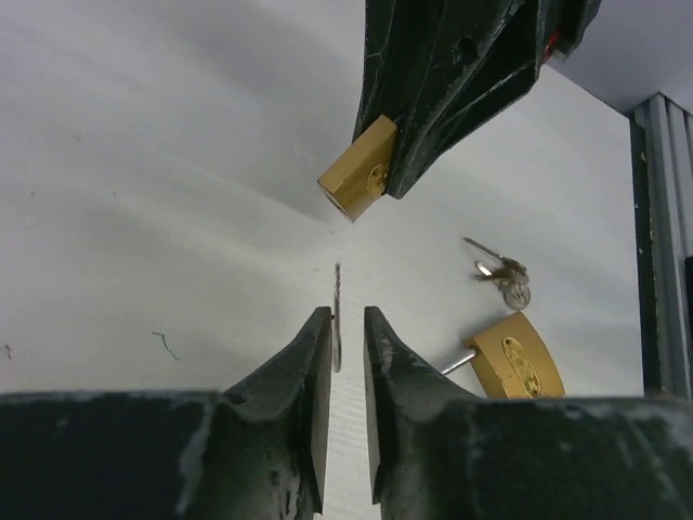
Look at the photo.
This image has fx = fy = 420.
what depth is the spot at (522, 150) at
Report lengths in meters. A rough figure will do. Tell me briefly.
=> The spot at (522, 150) appears at a camera distance of 0.34 m.
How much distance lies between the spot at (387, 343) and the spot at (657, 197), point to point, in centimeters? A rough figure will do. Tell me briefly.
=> Straight-line distance, the spot at (387, 343) to the spot at (657, 197): 44 cm.
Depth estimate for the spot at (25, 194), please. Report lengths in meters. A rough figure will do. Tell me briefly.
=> The distance from the camera to the spot at (25, 194) is 0.19 m.
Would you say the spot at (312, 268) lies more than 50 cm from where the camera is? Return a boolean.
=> false
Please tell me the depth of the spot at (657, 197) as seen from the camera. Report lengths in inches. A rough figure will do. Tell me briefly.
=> The estimated depth of the spot at (657, 197) from the camera is 16 in.
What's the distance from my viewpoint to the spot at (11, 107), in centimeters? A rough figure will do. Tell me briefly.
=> The spot at (11, 107) sits 20 cm from the camera.
